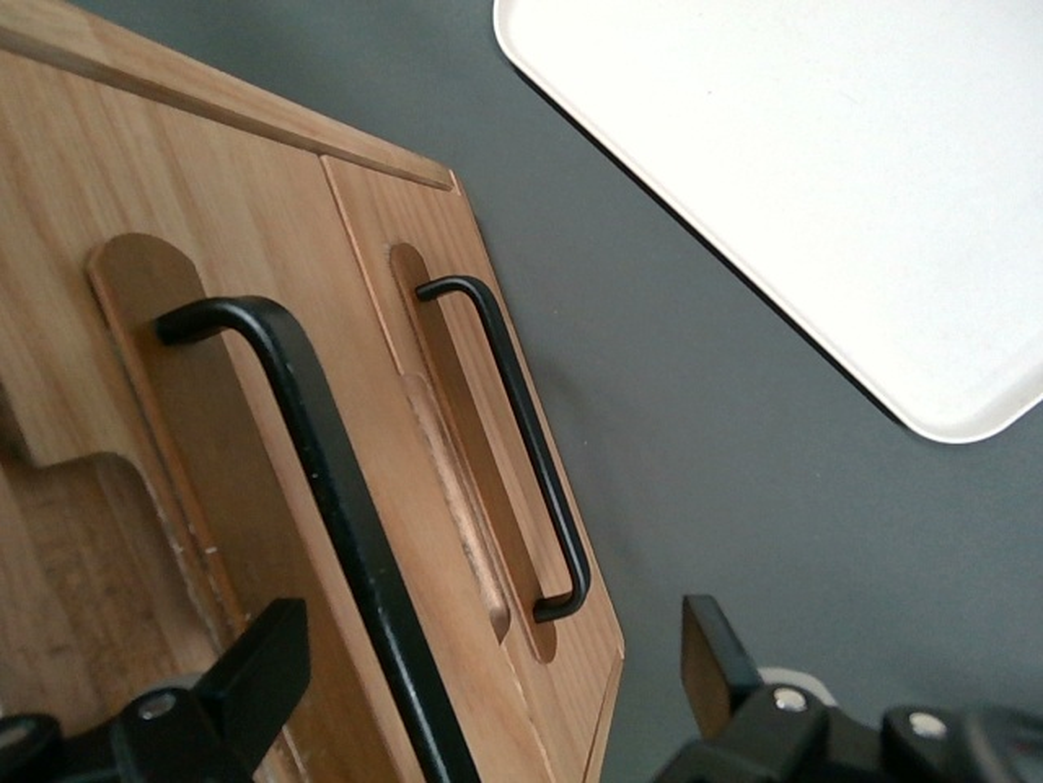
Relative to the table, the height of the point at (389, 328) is 17 cm.
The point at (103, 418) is 30 cm above the table.
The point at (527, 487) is 9 cm above the table.
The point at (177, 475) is 29 cm above the table.
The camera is 40 cm above the table.
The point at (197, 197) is 25 cm above the table.
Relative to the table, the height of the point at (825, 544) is 0 cm.
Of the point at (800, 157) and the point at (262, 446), the point at (262, 446) is higher.
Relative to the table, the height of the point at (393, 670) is 28 cm.
